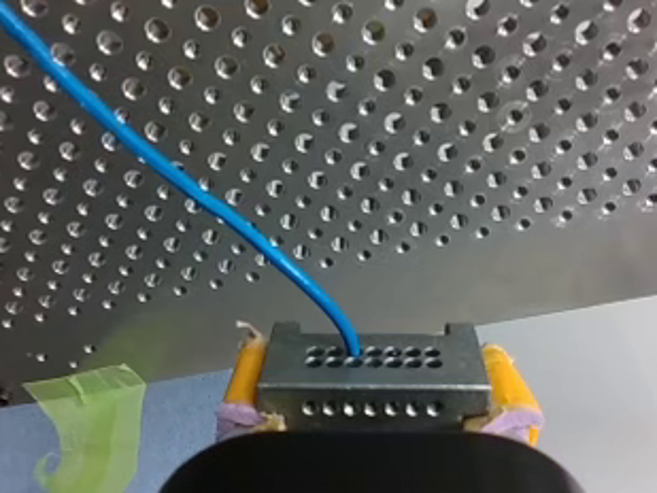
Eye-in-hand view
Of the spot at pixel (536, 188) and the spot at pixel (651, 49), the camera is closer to the spot at pixel (651, 49).
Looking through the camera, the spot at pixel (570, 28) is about 24.7 centimetres away.
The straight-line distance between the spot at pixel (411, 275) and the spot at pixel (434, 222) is 3.7 centimetres.
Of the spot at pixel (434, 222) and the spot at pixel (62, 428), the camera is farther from the spot at pixel (62, 428).
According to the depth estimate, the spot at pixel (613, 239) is 31.3 centimetres from the camera.
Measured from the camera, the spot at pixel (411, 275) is 33.3 centimetres away.
